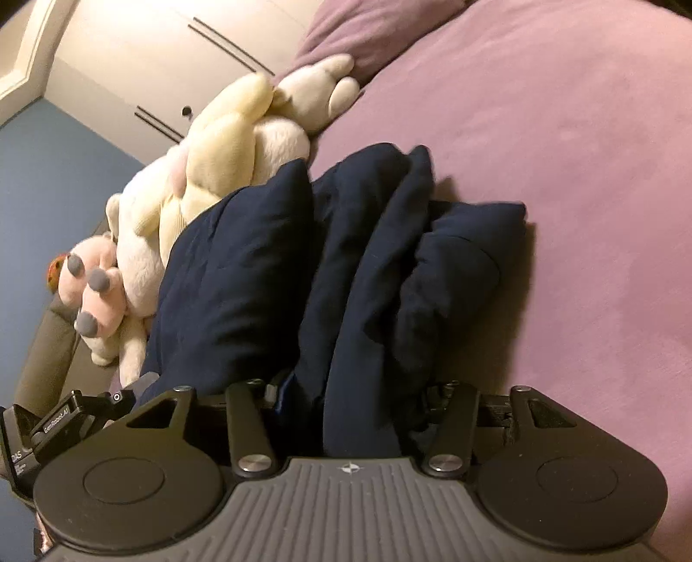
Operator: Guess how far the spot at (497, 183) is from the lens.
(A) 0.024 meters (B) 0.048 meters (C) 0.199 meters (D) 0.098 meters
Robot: (C)
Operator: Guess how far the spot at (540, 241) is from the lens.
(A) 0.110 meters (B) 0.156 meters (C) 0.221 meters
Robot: (B)
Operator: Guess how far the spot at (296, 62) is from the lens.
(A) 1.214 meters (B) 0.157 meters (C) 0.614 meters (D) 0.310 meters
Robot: (C)
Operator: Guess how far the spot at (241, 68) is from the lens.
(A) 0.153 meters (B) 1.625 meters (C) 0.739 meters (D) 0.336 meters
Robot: (B)
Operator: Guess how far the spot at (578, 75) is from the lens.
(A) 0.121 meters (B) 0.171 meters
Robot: (B)
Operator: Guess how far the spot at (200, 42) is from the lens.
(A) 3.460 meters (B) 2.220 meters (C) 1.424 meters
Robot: (C)
